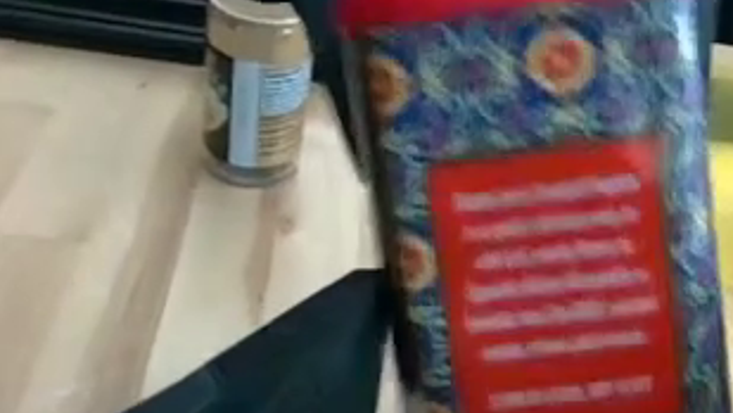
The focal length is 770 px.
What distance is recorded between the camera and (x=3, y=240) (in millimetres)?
418

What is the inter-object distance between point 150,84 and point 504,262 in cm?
48.4

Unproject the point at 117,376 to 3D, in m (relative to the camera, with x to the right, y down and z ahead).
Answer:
(-0.108, 0.074, 0.367)

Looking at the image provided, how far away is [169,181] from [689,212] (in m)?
0.410

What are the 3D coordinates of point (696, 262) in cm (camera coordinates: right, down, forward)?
(3.9, 0.7, 8.8)

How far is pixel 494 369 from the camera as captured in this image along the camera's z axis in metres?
0.093

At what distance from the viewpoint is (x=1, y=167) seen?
458mm

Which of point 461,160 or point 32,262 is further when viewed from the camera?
point 32,262

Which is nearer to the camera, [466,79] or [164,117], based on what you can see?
[466,79]

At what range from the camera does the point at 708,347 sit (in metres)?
0.089

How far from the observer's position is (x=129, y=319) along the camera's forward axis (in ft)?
1.286

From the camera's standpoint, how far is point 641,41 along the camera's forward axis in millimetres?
87

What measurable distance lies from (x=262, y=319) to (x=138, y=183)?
12.1cm

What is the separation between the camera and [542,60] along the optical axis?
0.090 m

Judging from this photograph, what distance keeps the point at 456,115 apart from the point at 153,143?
0.425 m

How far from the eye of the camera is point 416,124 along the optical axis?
9.3 cm

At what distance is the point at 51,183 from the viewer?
0.454 meters

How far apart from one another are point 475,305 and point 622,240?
0.76 inches

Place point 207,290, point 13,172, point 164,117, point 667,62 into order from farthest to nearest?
point 164,117 → point 13,172 → point 207,290 → point 667,62

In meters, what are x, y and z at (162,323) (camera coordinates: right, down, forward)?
(-0.095, 0.055, 0.392)

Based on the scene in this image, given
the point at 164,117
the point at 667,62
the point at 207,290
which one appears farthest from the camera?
the point at 164,117

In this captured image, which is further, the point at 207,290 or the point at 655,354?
the point at 207,290

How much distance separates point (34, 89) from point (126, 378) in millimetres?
235
